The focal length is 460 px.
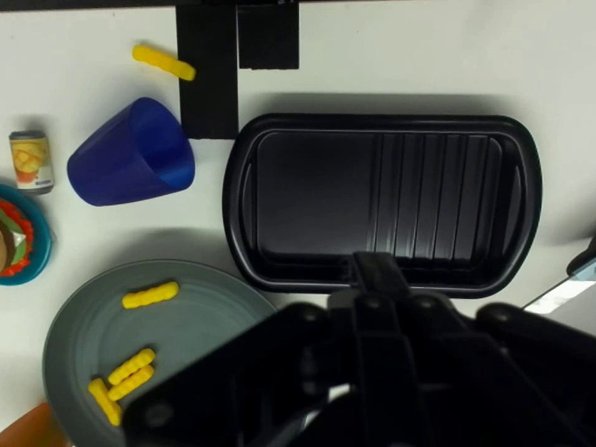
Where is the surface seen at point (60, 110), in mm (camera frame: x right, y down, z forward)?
(-208, -99, 394)

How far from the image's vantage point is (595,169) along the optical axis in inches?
15.46

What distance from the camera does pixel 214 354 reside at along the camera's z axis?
0.341 feet

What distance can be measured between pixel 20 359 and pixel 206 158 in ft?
0.961

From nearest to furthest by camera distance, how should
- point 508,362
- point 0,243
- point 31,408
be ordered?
1. point 508,362
2. point 0,243
3. point 31,408

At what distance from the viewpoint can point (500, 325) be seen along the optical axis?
0.117 m

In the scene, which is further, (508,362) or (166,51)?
(166,51)

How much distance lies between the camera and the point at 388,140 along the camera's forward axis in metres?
0.388

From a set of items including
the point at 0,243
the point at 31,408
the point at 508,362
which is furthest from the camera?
the point at 31,408

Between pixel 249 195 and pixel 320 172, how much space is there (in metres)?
0.066

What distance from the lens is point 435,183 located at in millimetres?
398

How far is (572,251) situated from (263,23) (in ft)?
1.094

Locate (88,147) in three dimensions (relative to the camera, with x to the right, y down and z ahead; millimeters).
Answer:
(-163, -59, 351)

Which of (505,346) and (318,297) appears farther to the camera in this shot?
(318,297)

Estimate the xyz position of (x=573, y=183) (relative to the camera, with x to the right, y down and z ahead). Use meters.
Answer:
(0.235, -0.034, 0.396)

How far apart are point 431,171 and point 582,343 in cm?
29.8

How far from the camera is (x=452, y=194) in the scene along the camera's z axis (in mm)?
399

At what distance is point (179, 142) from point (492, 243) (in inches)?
11.32

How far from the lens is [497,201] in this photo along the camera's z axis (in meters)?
0.399

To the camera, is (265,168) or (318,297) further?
(318,297)

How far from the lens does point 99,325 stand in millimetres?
438

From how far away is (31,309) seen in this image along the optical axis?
447 mm

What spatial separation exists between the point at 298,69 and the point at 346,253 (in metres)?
0.167
